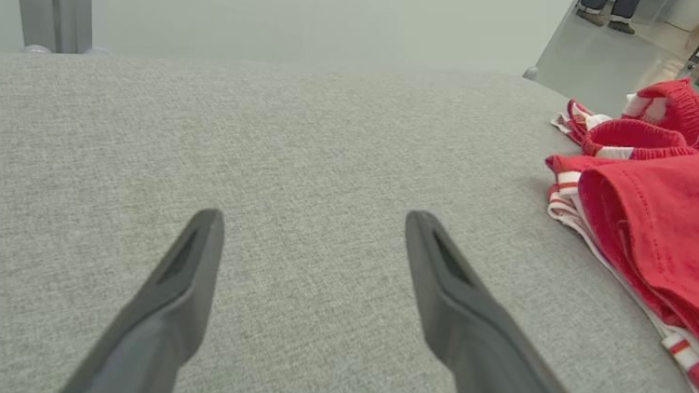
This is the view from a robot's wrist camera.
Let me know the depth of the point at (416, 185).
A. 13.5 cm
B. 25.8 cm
B
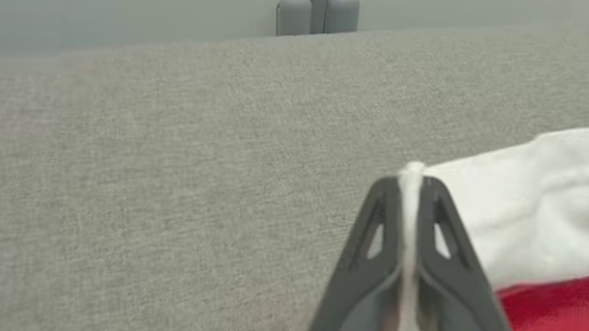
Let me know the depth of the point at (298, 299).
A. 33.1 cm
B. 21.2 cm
B
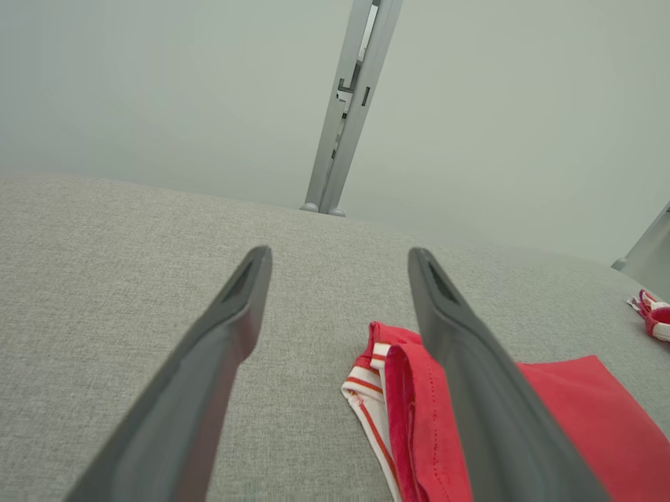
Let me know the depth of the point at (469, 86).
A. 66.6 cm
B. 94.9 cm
A
